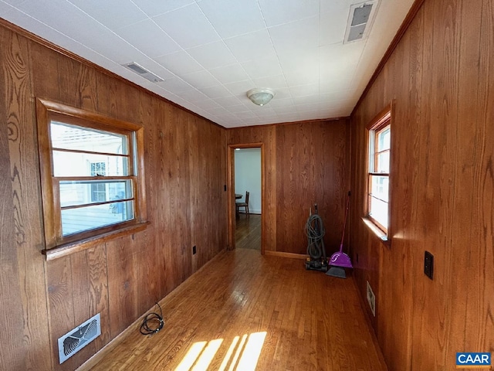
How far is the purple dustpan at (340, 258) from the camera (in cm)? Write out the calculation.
Edges: (328, 263), (351, 263)
Real size ≈ 35.7 cm
Size in the image = 351 - 328 = 23 px
Focal length ≈ 210 px
Distance = focal length · real size / size in the image = 210 · 35.7 / 23 = 326.0 cm
